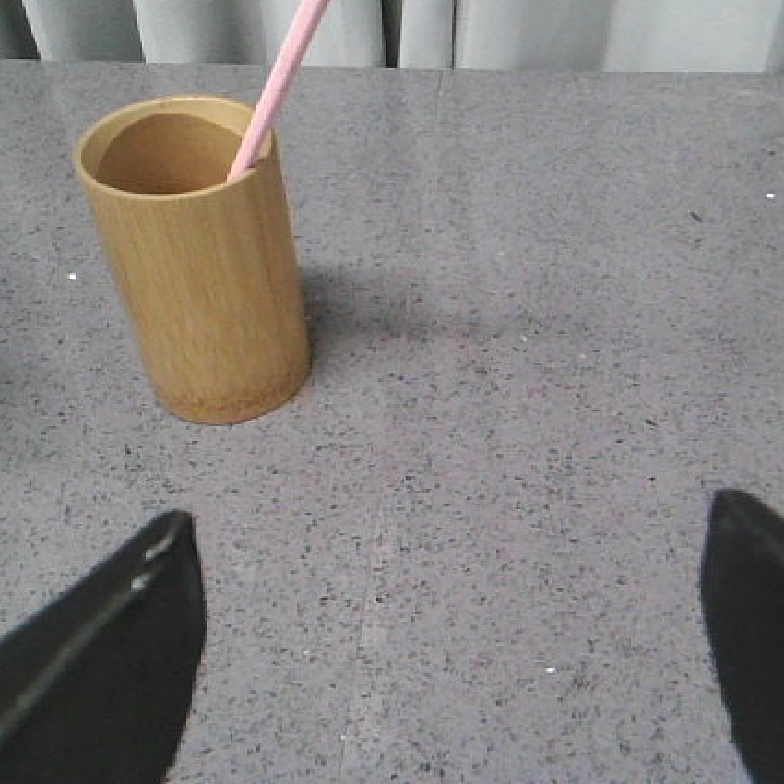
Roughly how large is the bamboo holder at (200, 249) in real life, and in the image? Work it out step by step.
True size ≈ 14.6 cm
Edge pixels: (156, 100), (265, 410)
Apparent size = √((265 - 156)² + (410 - 100)²) = 329 px
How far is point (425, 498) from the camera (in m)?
0.393
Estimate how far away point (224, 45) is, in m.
0.723
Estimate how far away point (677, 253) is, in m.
0.520
